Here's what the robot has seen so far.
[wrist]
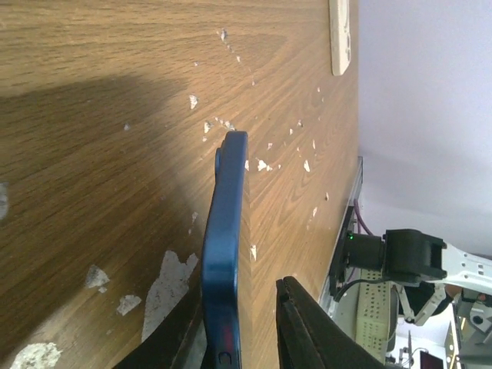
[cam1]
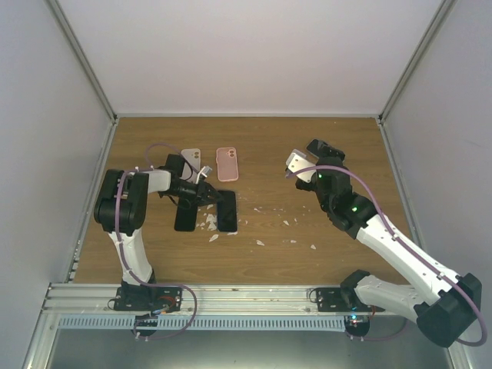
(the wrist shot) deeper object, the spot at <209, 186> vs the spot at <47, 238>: spot at <209, 186>
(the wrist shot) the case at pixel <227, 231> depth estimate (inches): 3
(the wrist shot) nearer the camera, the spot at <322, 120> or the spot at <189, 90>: spot at <189, 90>
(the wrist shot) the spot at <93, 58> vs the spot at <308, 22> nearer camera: spot at <93, 58>
